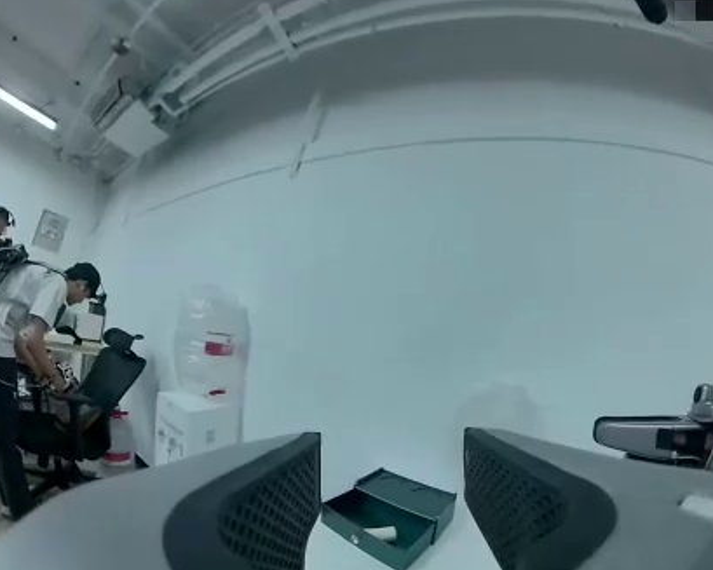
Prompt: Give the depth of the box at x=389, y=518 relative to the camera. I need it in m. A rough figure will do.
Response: 0.5

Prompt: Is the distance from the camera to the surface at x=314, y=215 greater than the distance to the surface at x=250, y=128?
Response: no

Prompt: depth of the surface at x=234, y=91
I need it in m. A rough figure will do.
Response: 2.5

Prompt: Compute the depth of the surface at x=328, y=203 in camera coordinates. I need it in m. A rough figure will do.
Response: 1.3

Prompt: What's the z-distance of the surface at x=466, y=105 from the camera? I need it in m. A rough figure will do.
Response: 1.2

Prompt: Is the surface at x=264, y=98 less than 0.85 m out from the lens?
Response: no

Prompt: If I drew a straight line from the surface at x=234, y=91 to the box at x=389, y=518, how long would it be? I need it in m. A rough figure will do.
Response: 3.7

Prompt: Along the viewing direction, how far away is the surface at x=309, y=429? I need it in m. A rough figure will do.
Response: 1.1

